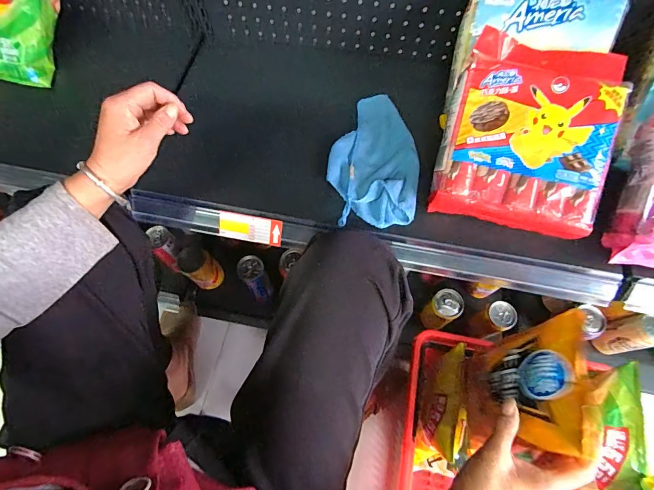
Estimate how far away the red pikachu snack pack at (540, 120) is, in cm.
45.5
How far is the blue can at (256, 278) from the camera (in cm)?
77.2
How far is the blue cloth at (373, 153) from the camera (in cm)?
53.3
